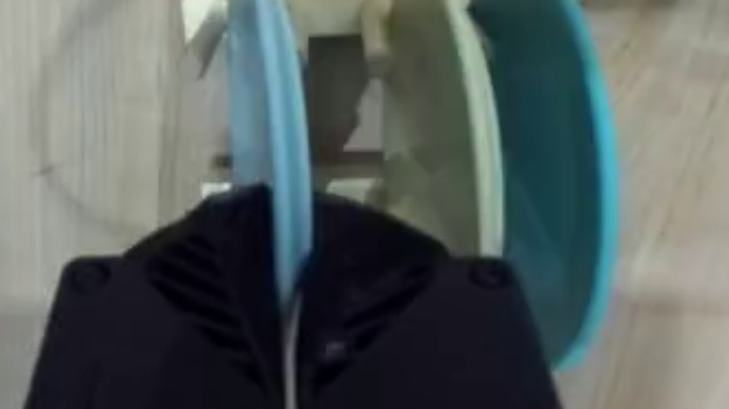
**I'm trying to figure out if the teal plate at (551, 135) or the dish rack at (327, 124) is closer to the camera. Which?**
The teal plate.

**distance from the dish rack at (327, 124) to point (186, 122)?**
5.2cm.

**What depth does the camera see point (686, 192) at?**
30.5cm.

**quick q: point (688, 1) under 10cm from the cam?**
No.

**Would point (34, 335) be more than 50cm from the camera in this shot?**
No.

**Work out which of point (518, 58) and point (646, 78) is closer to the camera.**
Point (518, 58).

